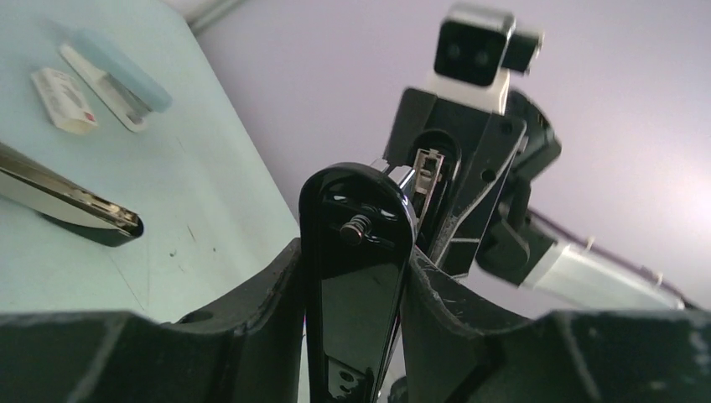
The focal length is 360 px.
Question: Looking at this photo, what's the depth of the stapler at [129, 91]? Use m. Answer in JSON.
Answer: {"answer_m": 0.388}

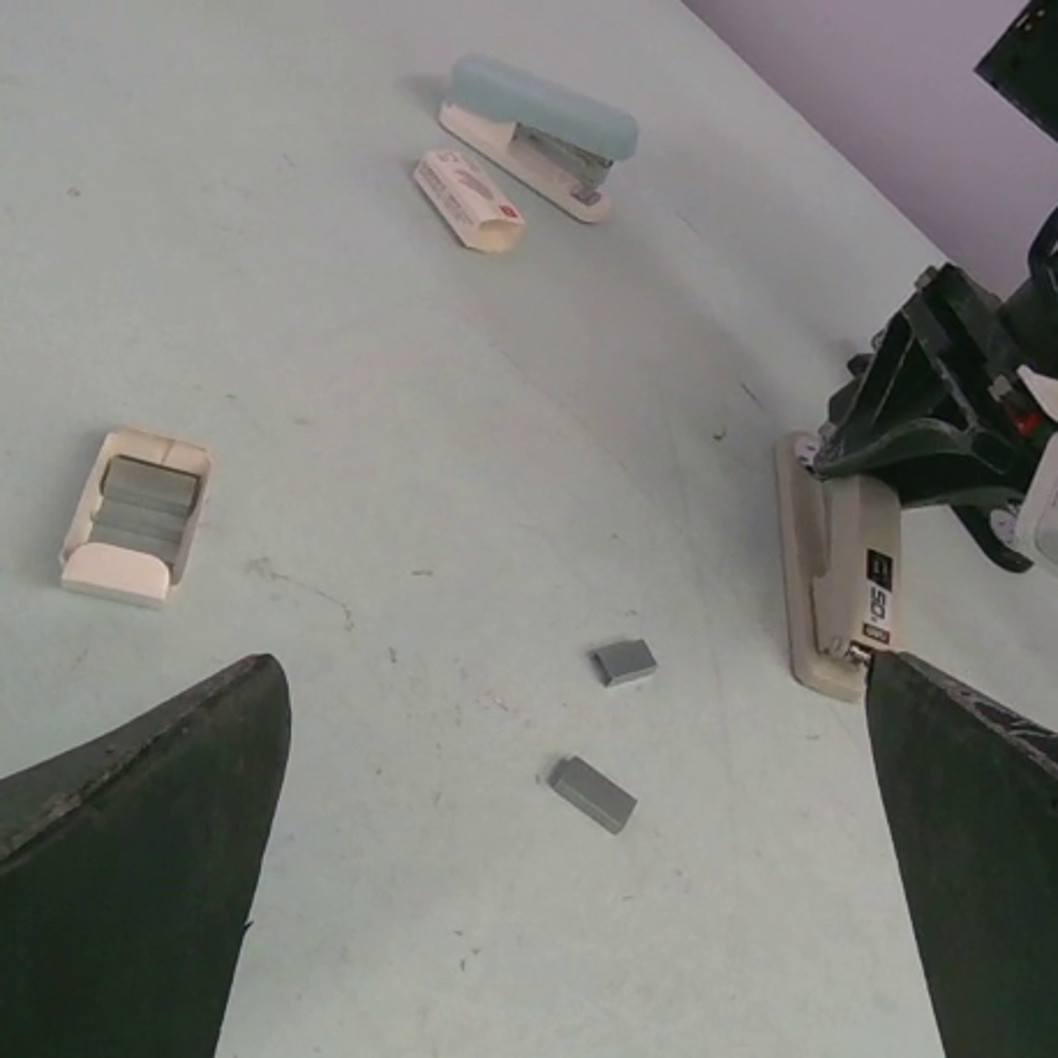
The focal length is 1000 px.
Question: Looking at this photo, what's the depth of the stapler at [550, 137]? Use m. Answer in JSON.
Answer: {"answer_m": 0.521}

